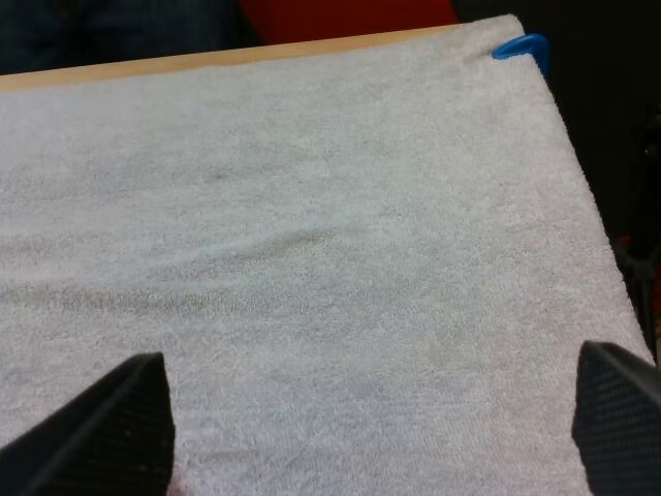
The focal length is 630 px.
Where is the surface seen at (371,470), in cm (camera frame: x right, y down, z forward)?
(1.7, 11.0, 32.8)

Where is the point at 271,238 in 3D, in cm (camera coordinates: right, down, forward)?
(-4.9, -1.4, 46.1)

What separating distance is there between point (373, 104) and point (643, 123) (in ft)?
1.38

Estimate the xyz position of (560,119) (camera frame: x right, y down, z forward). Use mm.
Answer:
(183, -114, 523)

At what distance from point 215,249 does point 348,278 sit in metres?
0.10

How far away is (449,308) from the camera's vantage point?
39.8cm

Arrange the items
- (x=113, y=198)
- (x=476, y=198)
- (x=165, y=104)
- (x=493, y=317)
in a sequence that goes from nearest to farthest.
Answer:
(x=493, y=317)
(x=476, y=198)
(x=113, y=198)
(x=165, y=104)

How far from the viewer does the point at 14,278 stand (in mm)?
462

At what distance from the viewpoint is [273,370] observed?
1.247 feet

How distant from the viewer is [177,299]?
0.43 metres

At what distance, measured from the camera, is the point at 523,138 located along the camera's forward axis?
20.03 inches

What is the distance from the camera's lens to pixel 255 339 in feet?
1.31

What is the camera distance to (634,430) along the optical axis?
90 mm

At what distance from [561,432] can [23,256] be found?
15.50 inches

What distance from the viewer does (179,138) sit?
22.25 inches

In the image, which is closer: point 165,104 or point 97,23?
point 165,104

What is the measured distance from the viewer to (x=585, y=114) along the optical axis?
3.062 feet

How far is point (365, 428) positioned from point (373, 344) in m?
0.06

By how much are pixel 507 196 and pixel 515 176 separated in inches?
1.00

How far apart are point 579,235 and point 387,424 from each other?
193 mm

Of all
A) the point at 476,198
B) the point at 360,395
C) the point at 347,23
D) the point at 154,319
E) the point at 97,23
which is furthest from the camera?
the point at 347,23

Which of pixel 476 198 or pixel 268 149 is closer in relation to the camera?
pixel 476 198

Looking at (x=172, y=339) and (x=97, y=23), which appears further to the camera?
(x=97, y=23)
